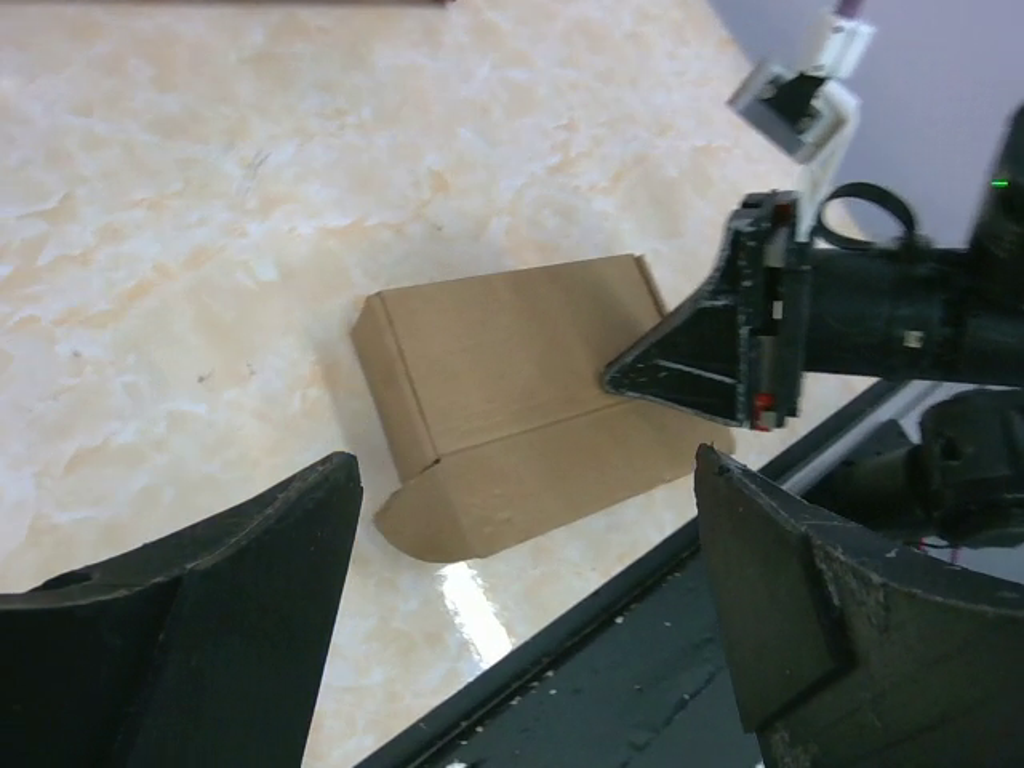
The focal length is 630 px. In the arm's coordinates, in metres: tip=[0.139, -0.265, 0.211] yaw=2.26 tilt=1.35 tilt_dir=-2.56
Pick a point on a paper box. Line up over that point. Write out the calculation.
Paper box: at (512, 392)
Where the gripper would land: (352, 580)
Error right in the image ≈ 0.060 m
Error up in the image ≈ 0.092 m
Image right, in the arm's axes = (cos(yaw), sin(yaw)) = (cos(2.26), sin(2.26)) = (-0.636, 0.772)
Image up, in the arm's axes = (-sin(yaw), cos(yaw)) = (-0.772, -0.636)
Move = error right × image right + error up × image up = 0.060 × (-0.636, 0.772) + 0.092 × (-0.772, -0.636) = (-0.109, -0.012) m
Goal = tip + move = (0.139, -0.265) + (-0.109, -0.012) = (0.030, -0.277) m
Distance to move = √((-0.109)² + (-0.012)²) = 0.110 m
Already lined up (within 0.02 m)? 0.110 ≥ 0.02, so no
